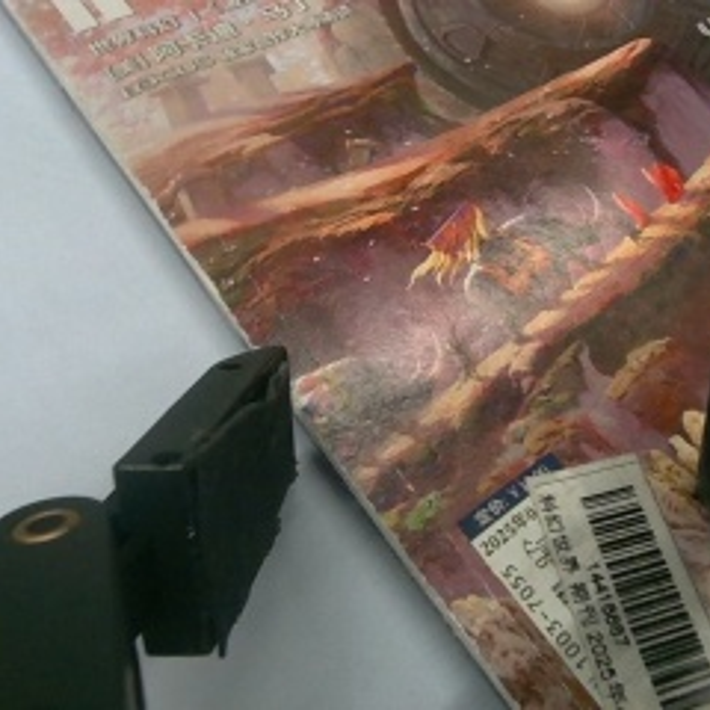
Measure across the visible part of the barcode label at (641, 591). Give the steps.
Actual span ≈ 1.9 cm
Edges: (576, 620), (685, 572)
Span in pixels = √((685 − 576)² + (620 − 572)²) = 119 px
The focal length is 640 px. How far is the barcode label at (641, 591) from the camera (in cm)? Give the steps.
Distance = focal length × actual span ÷ span in pixels = 640 × 1.9 ÷ 119 = 10.2 cm
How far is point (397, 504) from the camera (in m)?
0.102
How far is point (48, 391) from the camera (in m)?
0.112
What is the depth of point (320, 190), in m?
0.131
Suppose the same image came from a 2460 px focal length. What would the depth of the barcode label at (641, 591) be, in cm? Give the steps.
Distance = focal length × actual span ÷ span in pixels = 2460 × 1.9 ÷ 119 = 39.3 cm
